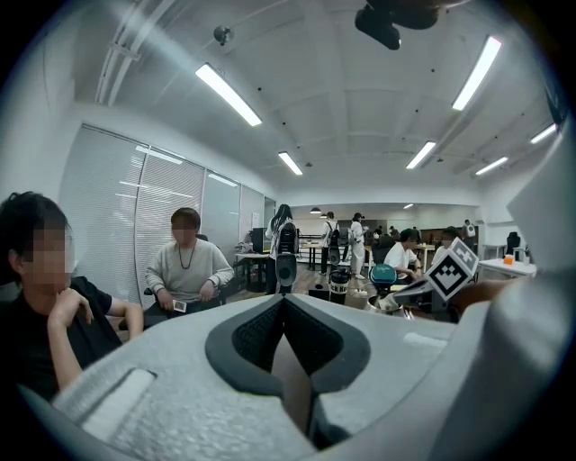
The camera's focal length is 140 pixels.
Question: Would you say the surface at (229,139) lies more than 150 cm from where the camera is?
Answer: Yes.

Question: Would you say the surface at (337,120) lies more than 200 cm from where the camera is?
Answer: Yes.

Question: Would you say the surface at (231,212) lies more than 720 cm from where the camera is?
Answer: No.

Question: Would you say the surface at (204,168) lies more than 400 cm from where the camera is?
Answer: No.

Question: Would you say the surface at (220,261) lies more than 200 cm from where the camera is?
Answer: No.

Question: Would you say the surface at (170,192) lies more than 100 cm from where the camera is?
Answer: Yes.

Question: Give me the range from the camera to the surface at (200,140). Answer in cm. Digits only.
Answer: 212

